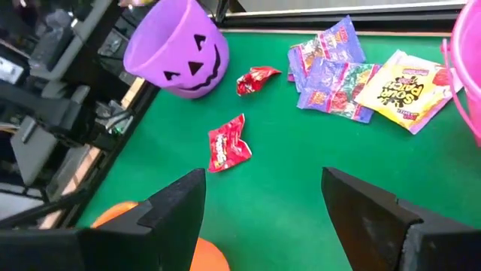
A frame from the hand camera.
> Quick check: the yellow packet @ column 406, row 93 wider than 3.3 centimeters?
yep
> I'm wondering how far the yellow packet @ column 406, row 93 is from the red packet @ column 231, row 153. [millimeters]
232 millimeters
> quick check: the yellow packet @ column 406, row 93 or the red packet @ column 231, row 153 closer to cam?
the yellow packet
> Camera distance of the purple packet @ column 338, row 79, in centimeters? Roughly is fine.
31 centimeters
